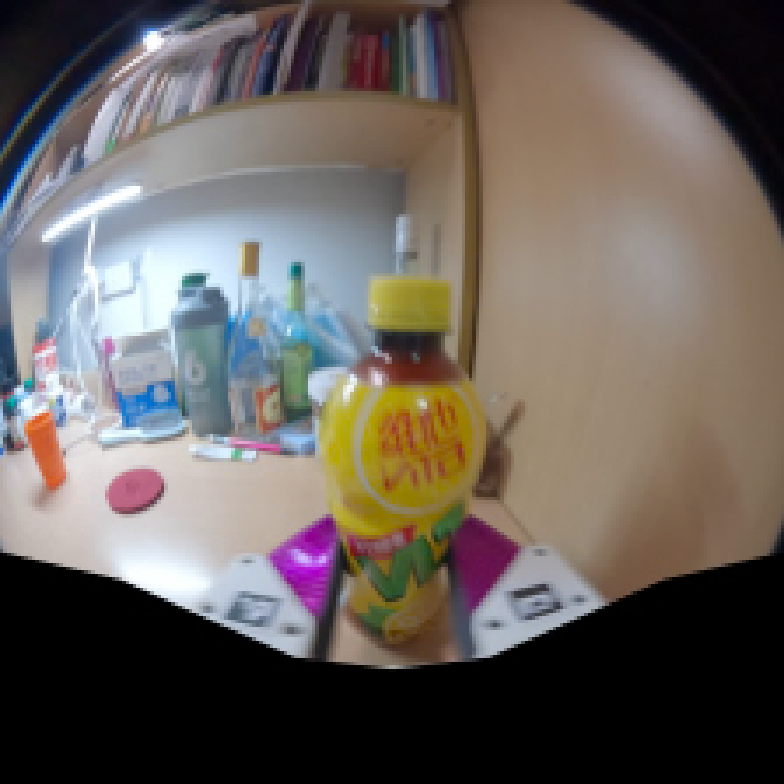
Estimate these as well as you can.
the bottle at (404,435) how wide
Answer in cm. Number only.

4.8

